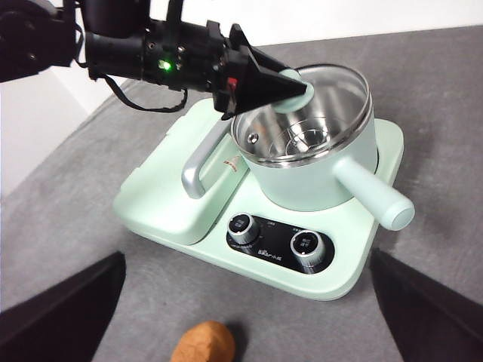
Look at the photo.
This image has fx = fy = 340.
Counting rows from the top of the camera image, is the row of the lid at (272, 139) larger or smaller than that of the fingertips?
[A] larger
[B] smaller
B
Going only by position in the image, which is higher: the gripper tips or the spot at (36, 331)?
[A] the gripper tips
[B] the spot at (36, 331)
A
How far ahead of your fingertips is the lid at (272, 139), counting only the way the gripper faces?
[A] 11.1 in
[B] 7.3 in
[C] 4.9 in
A
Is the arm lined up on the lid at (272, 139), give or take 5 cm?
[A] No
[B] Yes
B
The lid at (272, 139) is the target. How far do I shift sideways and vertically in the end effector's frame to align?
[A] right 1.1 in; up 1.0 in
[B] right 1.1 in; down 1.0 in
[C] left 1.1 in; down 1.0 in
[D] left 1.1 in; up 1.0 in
B
